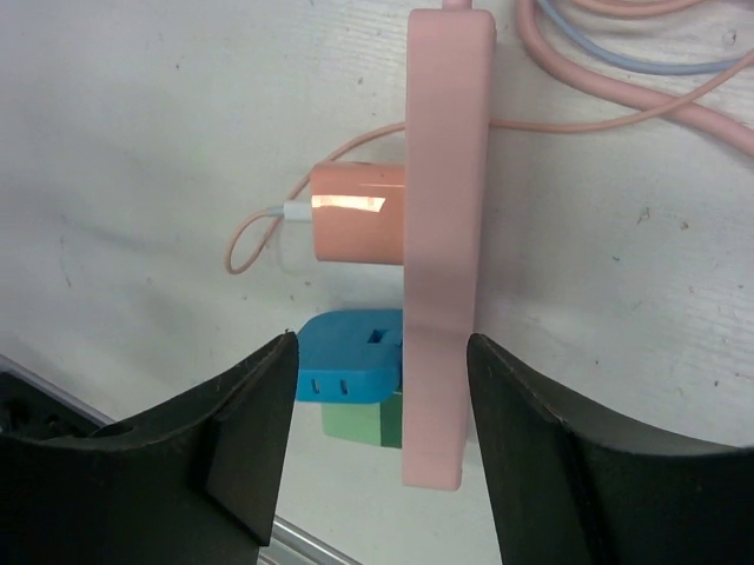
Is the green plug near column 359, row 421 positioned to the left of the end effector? yes
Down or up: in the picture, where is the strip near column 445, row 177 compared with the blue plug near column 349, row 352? up
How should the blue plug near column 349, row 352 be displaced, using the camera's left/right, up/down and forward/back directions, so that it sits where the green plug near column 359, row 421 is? right by 0.1 inches, then down by 1.4 inches, then forward by 0.8 inches
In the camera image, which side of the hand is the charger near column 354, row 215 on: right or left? left
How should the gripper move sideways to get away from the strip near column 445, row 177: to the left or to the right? left
